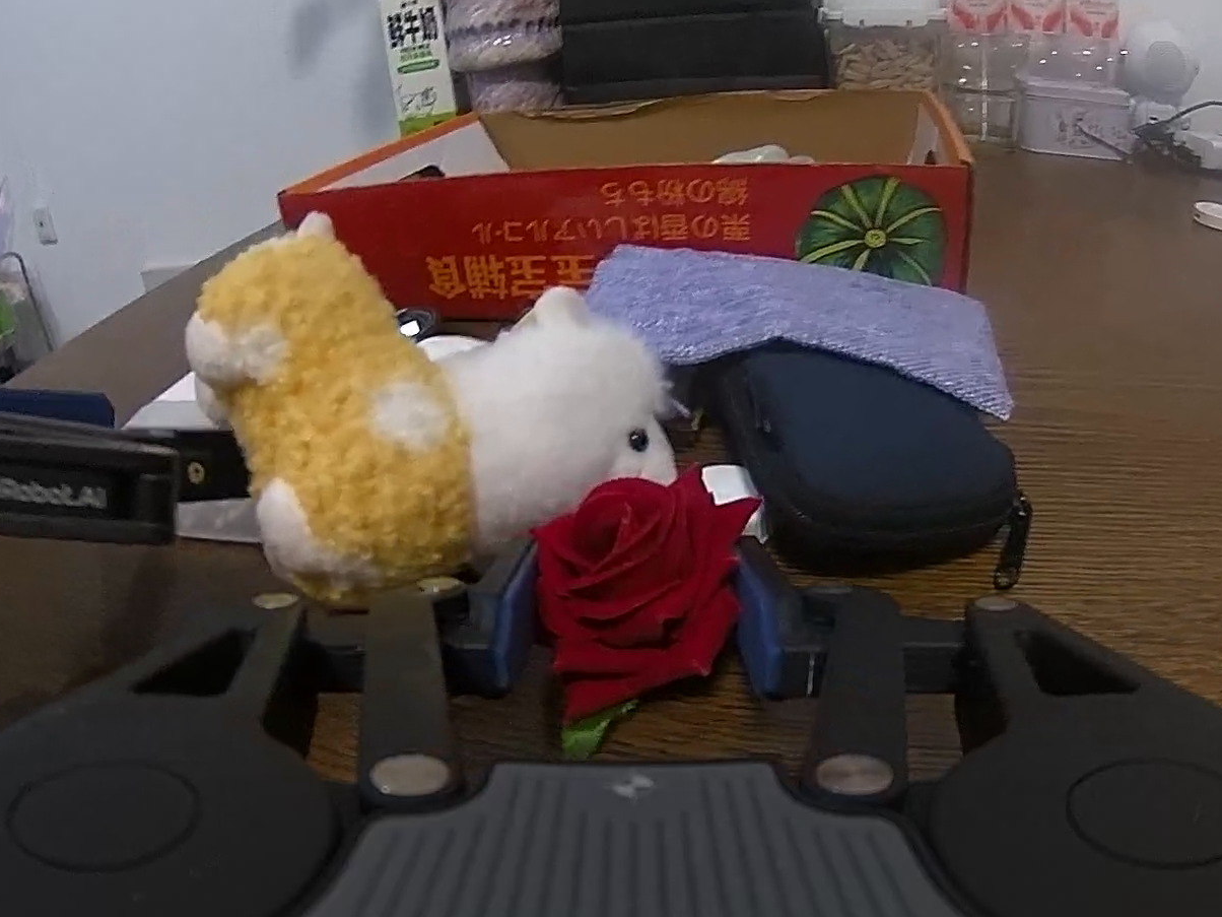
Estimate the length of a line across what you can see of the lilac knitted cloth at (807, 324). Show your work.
Real size ≈ 13.6 cm
Edge pixels: (589, 288), (998, 356)
Size in pixels = √((998 - 589)² + (356 - 288)²) = 415 px
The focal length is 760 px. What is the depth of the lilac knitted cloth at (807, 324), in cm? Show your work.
Depth = focal length · real size / size in pixels = 760 · 13.6 / 415 = 24.9 cm
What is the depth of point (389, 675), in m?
0.073
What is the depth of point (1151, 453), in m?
0.206
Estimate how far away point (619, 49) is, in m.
0.691
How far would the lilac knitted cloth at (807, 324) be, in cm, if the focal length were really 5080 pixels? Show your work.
Depth = focal length · real size / size in pixels = 5080 · 13.6 / 415 = 166.5 cm
